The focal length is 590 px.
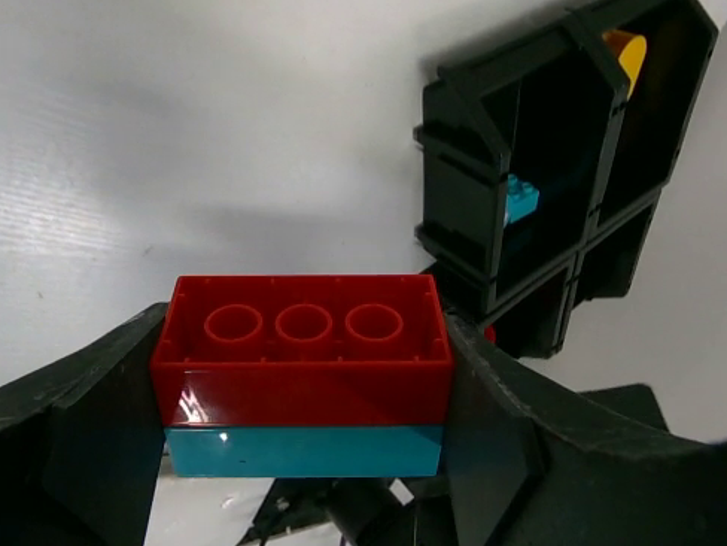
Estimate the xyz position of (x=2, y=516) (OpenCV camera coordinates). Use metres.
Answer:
(-0.043, 0.029, 0.067)

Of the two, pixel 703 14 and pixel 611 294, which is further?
pixel 611 294

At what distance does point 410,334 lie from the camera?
139 mm

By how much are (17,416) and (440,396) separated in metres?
0.081

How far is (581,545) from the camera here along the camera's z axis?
64 millimetres

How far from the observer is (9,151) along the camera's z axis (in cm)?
24.2

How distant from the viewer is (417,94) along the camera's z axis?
0.388 meters

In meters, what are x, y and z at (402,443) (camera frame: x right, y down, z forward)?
(0.009, 0.039, 0.136)

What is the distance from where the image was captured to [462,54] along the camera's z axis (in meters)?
0.395

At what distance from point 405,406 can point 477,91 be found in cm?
27.5

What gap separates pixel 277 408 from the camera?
0.127 meters

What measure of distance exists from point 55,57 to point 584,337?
26.74 inches

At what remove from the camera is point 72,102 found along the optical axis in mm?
248

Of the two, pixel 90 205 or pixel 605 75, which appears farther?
pixel 605 75

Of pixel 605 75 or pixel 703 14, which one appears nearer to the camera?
pixel 605 75

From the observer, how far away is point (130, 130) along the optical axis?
0.272m

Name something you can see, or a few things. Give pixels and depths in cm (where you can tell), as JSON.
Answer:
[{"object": "cyan lego", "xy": [301, 449], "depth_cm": 13.5}, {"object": "orange lego", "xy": [623, 55]}, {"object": "tray", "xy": [553, 30], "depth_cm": 39.1}, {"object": "red lego", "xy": [301, 348], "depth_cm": 12.4}]

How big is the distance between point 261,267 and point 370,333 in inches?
9.98
